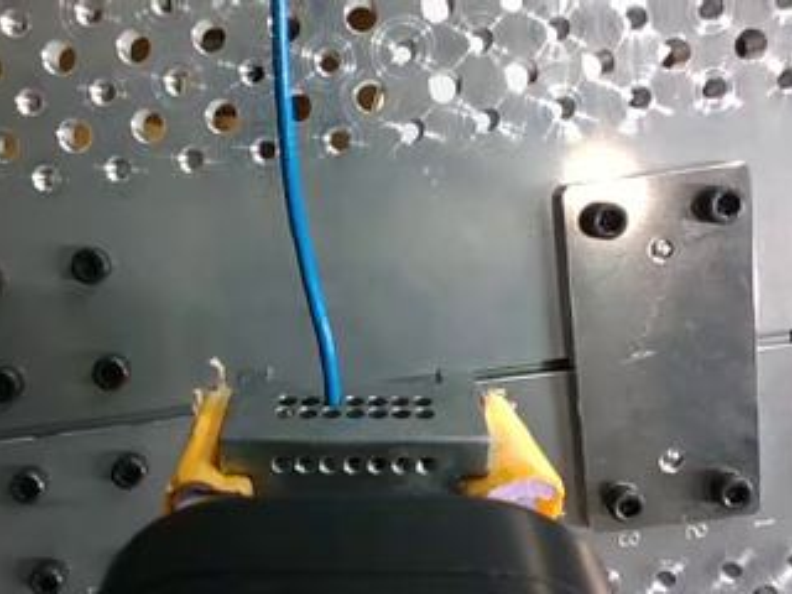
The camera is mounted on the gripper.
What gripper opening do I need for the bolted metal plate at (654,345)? 5.1 cm.
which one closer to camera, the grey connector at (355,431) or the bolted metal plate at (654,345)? The grey connector.
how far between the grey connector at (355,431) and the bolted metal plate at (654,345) 12.9 cm.
